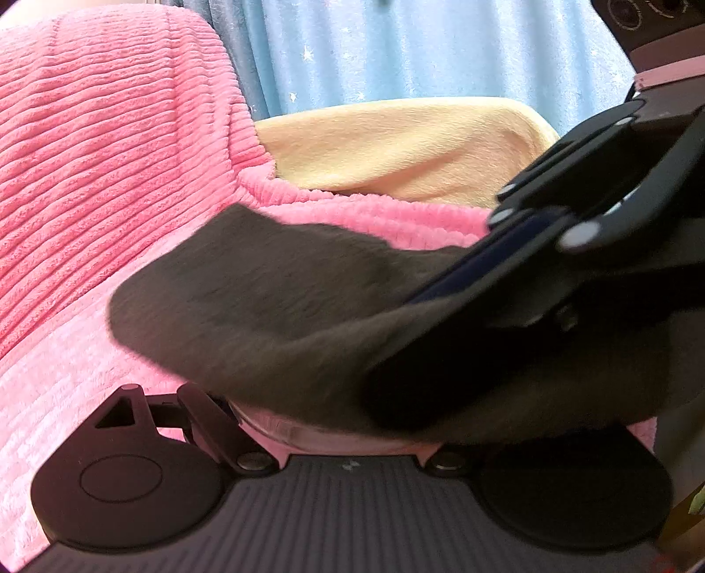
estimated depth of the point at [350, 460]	6 cm
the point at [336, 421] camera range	7 cm
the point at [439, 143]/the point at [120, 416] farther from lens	The point at [439, 143]
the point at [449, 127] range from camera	39 cm
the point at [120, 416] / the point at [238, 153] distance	50 cm
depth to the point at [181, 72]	39 cm
